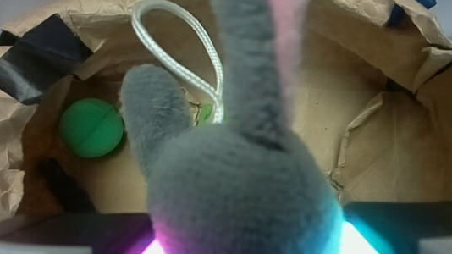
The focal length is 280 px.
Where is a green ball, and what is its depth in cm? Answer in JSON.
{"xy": [90, 129], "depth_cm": 17.6}
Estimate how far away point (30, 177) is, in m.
0.171
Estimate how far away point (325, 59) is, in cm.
20.8
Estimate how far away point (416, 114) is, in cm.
19.6
